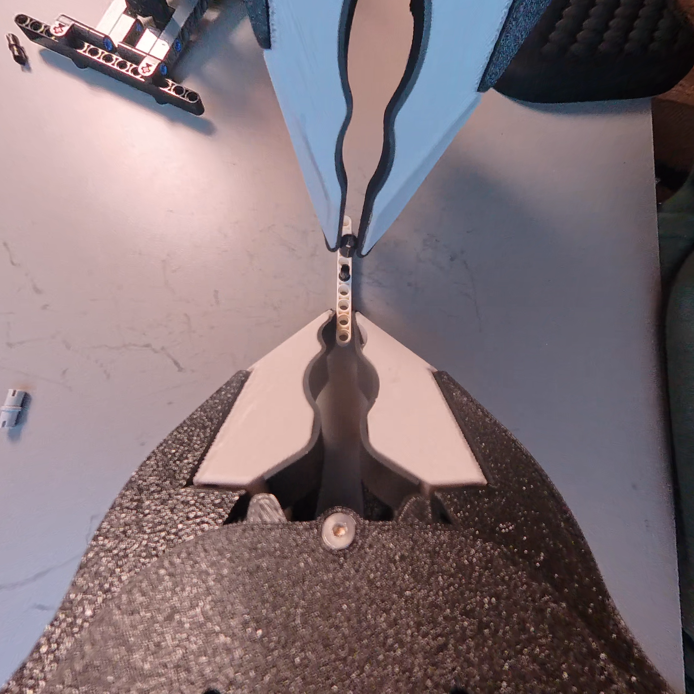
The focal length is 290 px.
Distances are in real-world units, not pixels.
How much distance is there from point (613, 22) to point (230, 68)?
0.879ft

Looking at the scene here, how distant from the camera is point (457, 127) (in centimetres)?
9.3

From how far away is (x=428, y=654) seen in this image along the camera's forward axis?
0.039 meters

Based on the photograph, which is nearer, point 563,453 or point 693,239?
point 563,453

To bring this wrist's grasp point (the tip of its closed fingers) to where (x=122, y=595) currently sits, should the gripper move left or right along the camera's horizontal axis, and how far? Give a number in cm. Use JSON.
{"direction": "left", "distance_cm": 3.5}

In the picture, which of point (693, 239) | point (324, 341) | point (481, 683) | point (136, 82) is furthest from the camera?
point (693, 239)

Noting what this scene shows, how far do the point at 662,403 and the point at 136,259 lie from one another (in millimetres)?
299

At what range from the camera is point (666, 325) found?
0.173m

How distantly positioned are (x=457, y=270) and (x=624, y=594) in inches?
7.12

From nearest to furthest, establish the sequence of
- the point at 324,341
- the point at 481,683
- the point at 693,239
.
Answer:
the point at 481,683
the point at 324,341
the point at 693,239

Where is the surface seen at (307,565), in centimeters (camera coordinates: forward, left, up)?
(4.8, 0.7, -3.6)

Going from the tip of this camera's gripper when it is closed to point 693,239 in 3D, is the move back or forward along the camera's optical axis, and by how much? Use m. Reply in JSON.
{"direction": "forward", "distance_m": 0.029}

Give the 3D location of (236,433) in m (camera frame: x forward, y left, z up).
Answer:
(0.075, 0.028, -0.022)

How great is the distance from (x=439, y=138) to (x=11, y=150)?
21.5 cm

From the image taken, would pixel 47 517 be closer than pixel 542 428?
Yes

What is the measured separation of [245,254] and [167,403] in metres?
0.084

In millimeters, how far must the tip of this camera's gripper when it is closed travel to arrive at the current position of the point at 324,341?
43

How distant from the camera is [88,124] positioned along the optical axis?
0.525ft

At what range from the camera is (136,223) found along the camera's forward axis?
0.497ft

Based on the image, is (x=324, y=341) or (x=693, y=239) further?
(x=693, y=239)

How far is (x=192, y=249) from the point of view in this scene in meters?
0.153

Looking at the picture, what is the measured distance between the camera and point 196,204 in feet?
0.520

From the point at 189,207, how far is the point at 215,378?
95mm

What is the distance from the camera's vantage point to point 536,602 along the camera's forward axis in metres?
0.044

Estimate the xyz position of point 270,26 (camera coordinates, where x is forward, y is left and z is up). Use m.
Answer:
(0.077, 0.020, 0.085)

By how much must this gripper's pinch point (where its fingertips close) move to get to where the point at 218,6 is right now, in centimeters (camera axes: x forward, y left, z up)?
(3.7, 8.4, 20.8)

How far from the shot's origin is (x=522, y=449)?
2.83 inches
